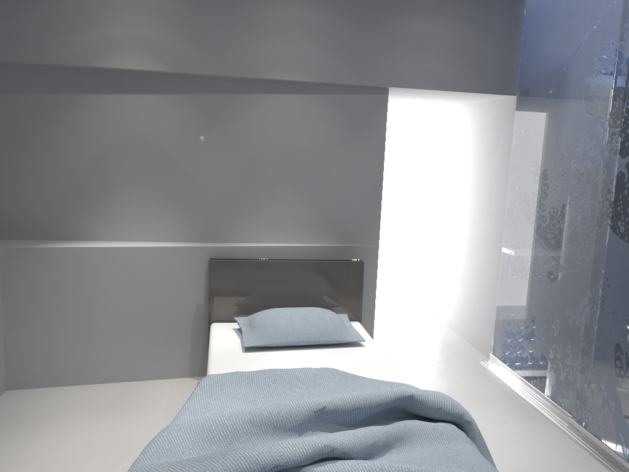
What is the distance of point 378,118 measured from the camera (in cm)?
377

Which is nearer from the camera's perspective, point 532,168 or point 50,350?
point 50,350

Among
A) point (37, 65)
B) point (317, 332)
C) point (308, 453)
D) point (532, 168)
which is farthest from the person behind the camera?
point (532, 168)

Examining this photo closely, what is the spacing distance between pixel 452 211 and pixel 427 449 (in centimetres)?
323

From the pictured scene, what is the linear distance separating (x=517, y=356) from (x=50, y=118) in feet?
11.4

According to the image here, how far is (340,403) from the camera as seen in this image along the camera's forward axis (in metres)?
2.14

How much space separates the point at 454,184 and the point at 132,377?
3.15 m

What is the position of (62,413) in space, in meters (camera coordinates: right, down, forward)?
(-1.44, 1.02, 3.12)

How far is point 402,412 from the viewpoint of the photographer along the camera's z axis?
2287 mm

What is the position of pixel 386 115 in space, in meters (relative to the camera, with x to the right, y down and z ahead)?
(0.50, -0.83, 3.77)

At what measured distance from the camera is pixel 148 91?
11.5 ft

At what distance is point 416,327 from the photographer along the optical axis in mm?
4965

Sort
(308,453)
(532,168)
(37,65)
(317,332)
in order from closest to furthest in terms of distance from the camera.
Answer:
(308,453) → (317,332) → (37,65) → (532,168)

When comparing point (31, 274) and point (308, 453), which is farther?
point (31, 274)

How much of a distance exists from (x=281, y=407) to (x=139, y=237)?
6.44ft

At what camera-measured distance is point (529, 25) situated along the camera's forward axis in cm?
373

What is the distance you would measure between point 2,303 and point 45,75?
143cm

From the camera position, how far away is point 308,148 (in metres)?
3.72

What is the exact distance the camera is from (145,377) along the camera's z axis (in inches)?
142

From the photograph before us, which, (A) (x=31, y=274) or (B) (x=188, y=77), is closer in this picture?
(A) (x=31, y=274)

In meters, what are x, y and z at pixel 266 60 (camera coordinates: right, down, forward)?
(-0.31, -1.14, 3.53)

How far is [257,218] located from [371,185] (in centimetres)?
83

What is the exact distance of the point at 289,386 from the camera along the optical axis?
2.51m
